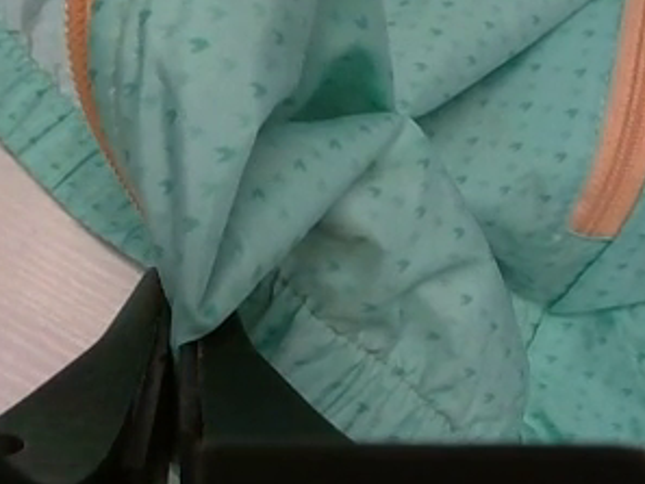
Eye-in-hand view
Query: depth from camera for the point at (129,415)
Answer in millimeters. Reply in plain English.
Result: The distance between the lens and the point at (129,415) is 84 millimeters.
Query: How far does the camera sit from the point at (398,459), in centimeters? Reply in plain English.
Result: Relative to the camera, the point at (398,459) sits at a depth of 3 centimeters.
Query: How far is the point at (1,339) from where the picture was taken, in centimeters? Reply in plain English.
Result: In camera coordinates, the point at (1,339) has a depth of 22 centimeters.
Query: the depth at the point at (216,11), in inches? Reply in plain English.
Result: The depth of the point at (216,11) is 4 inches.
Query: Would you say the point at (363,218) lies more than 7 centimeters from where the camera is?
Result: yes
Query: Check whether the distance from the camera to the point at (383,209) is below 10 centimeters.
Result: no
